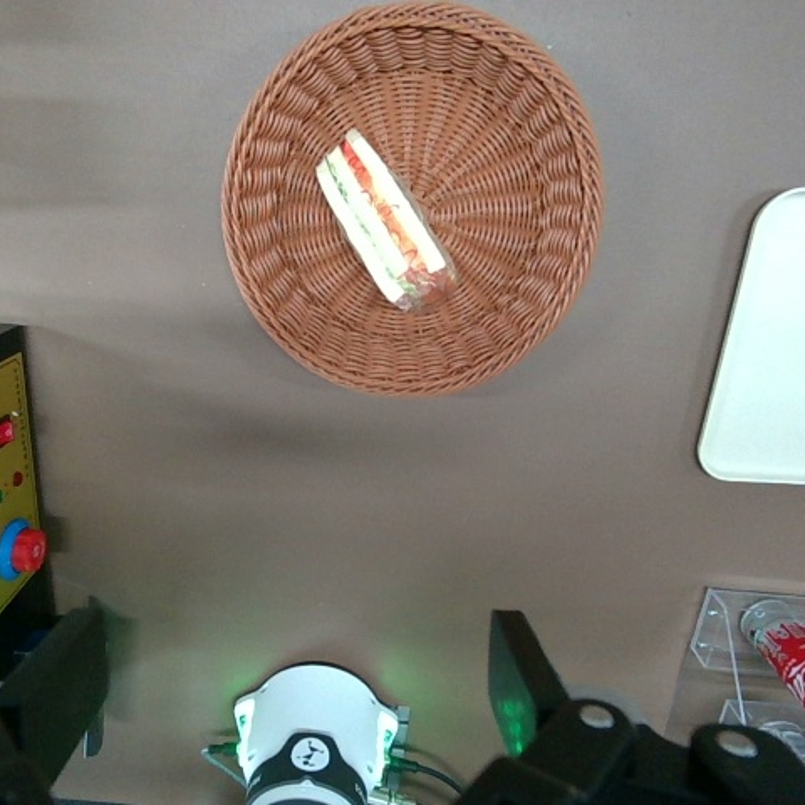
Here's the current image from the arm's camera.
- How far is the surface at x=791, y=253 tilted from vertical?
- 89°
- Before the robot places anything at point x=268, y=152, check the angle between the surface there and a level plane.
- 61°
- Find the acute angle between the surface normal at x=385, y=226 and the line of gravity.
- 42°
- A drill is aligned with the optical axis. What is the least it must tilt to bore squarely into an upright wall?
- 70°
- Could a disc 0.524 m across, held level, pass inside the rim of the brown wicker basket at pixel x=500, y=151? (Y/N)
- N
